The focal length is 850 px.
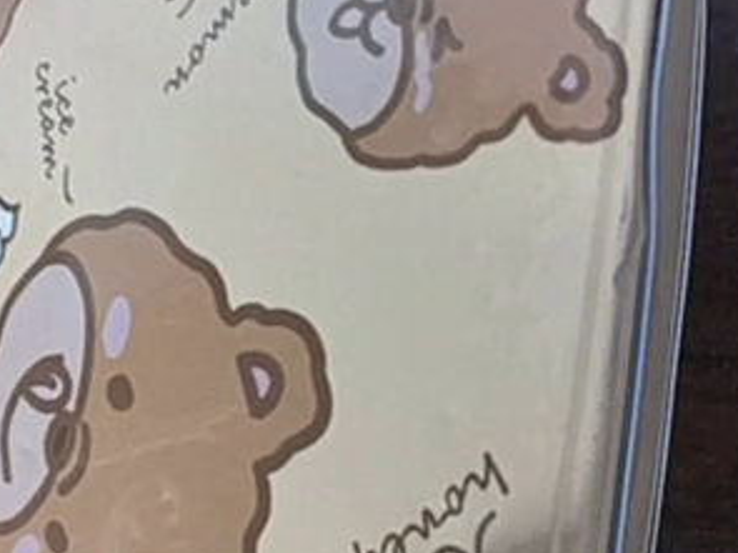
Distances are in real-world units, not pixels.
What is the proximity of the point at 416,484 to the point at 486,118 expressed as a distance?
0.048 metres

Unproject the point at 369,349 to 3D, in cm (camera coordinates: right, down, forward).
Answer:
(0.0, 1.0, 11.2)

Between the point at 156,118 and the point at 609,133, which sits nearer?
the point at 609,133

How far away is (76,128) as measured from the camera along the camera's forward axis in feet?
0.475

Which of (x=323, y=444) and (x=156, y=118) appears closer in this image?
(x=323, y=444)

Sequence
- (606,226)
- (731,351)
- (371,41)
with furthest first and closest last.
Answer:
(731,351) → (371,41) → (606,226)

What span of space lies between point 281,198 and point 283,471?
0.127 ft

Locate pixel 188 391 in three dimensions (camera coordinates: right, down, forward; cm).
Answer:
(-2.7, 1.7, 12.5)

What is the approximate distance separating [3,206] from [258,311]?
0.208 ft

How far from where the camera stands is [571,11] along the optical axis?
0.105 metres

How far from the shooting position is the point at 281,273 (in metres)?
0.121

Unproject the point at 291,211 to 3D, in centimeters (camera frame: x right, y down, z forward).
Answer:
(-1.1, -0.9, 12.1)

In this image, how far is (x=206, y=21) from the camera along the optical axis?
13.5 centimetres

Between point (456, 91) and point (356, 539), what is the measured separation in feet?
0.200

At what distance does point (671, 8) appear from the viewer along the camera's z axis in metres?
0.105

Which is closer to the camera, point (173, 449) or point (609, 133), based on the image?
point (609, 133)

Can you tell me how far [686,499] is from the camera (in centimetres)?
14.6

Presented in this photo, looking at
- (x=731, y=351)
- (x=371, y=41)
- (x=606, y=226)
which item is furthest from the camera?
(x=731, y=351)

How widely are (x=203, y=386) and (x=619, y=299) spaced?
61 mm

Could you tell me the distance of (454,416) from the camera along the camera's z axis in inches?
4.13

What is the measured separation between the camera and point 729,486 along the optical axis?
0.143 meters

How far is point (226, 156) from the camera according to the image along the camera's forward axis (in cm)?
12.8

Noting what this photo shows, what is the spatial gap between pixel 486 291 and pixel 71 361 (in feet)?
0.240
